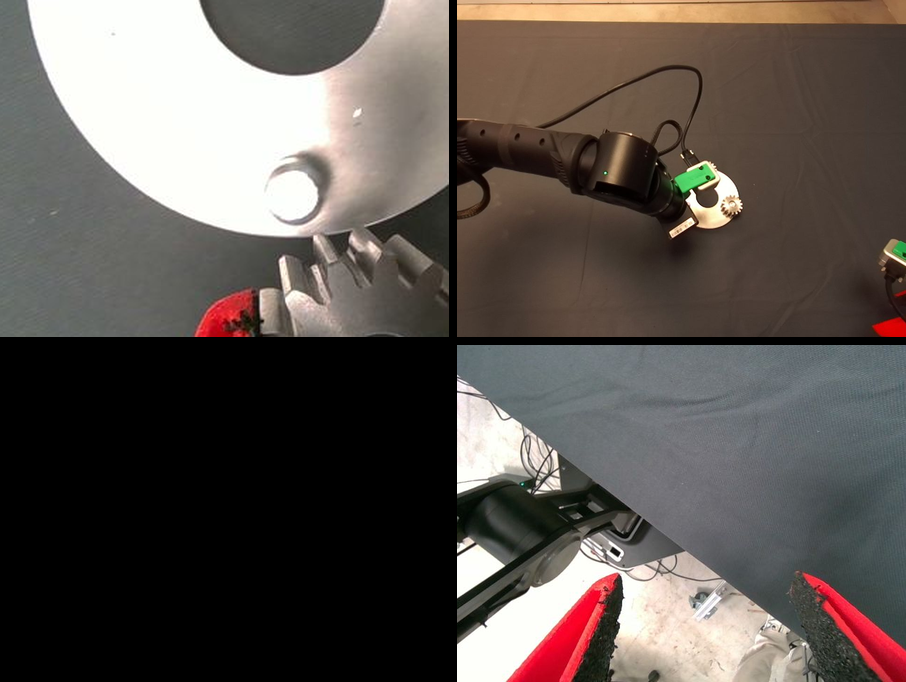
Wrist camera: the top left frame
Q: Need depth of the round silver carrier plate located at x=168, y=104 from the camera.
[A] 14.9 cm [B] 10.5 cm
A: A
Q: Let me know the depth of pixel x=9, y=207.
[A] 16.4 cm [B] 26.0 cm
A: A
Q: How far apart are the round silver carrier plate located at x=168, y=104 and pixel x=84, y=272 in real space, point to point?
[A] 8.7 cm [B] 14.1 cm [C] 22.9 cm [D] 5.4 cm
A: D
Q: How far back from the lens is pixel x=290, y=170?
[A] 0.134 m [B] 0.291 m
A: A
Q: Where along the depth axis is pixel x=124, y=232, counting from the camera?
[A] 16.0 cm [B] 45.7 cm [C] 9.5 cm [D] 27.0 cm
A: A
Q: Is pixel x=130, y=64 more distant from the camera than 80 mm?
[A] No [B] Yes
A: B
